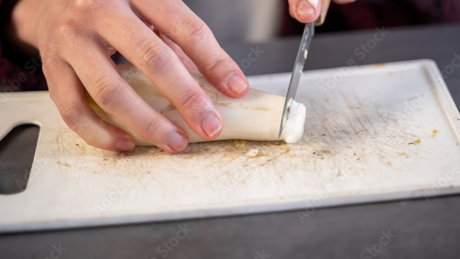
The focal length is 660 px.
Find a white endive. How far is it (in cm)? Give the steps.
Position in the image: (231, 111)
Edge pixels: (88, 96), (303, 124)
Size in the image = sqrt((303 - 88)^2 + (124 - 96)^2) = 217 px
True size ≈ 14.8 cm
Depth = focal length * true size / size in the image = 660 * 14.8 / 217 = 45.0 cm
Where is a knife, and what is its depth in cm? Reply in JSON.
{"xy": [307, 35], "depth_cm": 48.0}
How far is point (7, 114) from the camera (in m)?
0.504
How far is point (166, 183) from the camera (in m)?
0.419
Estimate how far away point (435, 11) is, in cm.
70.4
